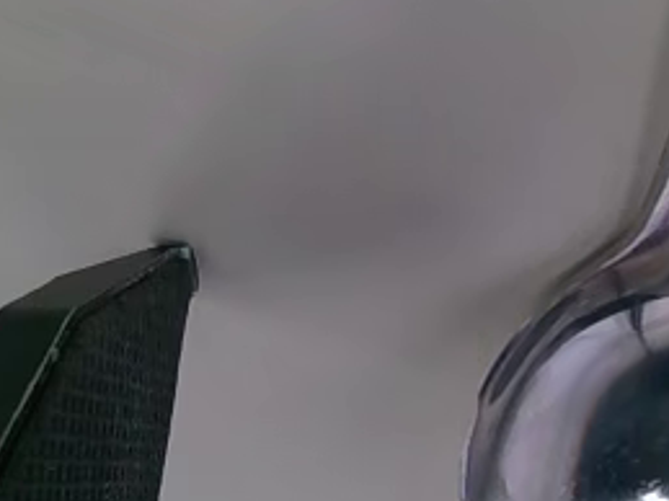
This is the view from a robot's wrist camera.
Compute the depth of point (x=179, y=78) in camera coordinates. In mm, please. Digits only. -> 89
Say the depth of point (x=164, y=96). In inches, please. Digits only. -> 3.5
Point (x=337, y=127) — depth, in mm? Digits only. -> 95
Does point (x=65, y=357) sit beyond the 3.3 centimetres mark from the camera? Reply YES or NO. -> YES
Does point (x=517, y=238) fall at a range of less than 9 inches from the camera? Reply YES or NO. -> YES
